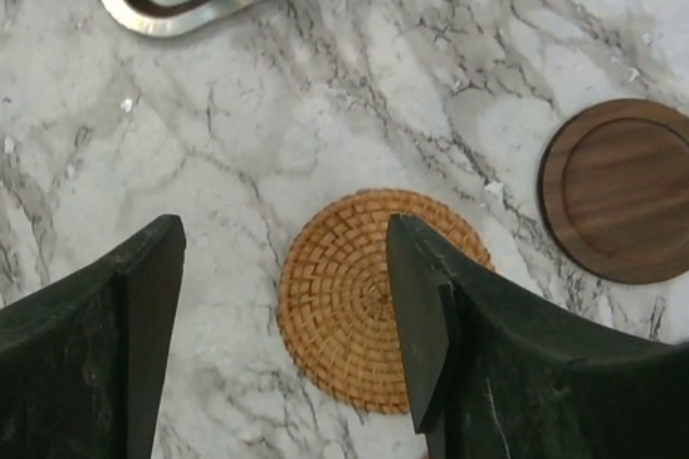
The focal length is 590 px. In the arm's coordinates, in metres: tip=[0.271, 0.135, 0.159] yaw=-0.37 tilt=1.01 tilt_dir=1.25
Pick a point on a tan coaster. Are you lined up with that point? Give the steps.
Tan coaster: at (336, 313)
Where the gripper would land, going straight down: (314, 226)
Gap right in the image: about 0.010 m
Gap up in the image: about -0.042 m
Image right, in the arm's axes = (cos(yaw), sin(yaw)) = (cos(-0.37), sin(-0.37)) = (0.932, -0.362)
Image up, in the arm's axes = (-sin(yaw), cos(yaw)) = (0.362, 0.932)
Move = gap right * image right + gap up * image up = 0.010 * (0.932, -0.362) + (-0.042) * (0.362, 0.932) = (-0.006, -0.043) m
Goal = tip + move = (0.271, 0.135) + (-0.006, -0.043) = (0.265, 0.092) m
Length of the move = sqrt((-0.006)^2 + (-0.043)^2) = 0.043 m
Lined up (within 0.02 m)? 0.043 >= 0.02, so no
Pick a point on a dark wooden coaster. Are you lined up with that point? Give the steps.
Dark wooden coaster: at (634, 187)
Where the gripper would land, going straight down: (314, 226)
Gap right in the image: about 0.155 m
Gap up in the image: about 0.017 m
Image right, in the arm's axes = (cos(yaw), sin(yaw)) = (cos(-0.37), sin(-0.37)) = (0.932, -0.362)
Image up, in the arm's axes = (-sin(yaw), cos(yaw)) = (0.362, 0.932)
Move = gap right * image right + gap up * image up = 0.155 * (0.932, -0.362) + 0.017 * (0.362, 0.932) = (0.151, -0.040) m
Goal = tip + move = (0.271, 0.135) + (0.151, -0.040) = (0.422, 0.095) m
Length of the move = sqrt(0.151^2 + (-0.040)^2) = 0.156 m
Lined up (within 0.02 m)? 0.156 >= 0.02, so no
